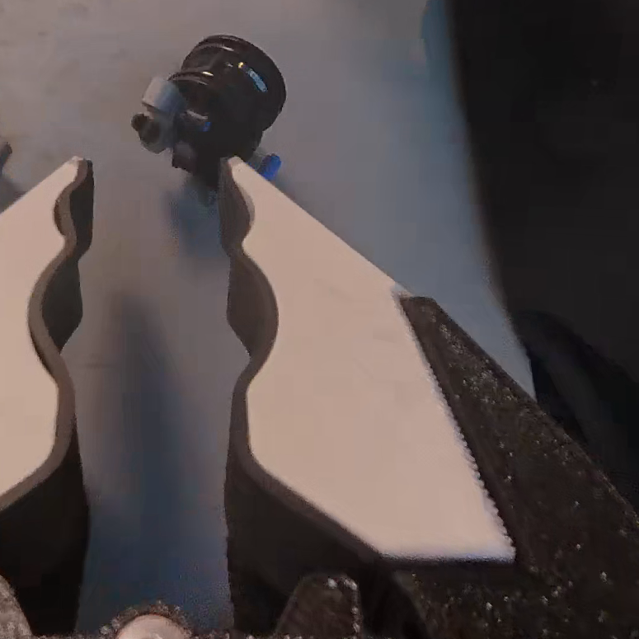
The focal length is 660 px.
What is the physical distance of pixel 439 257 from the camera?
0.789ft

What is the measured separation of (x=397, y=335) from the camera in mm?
95

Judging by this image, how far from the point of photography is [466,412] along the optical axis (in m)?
0.086

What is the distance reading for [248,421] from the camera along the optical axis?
3.14 inches

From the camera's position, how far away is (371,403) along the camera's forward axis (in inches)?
3.33

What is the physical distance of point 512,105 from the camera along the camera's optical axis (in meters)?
0.238

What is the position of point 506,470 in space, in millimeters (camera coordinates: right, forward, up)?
(19, 81, -15)

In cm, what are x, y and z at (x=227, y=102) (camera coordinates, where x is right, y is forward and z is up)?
(-2.4, 16.2, 5.6)

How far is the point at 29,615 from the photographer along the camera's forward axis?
0.455ft

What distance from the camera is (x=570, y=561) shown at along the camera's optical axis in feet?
0.240

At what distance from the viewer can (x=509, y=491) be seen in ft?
0.257
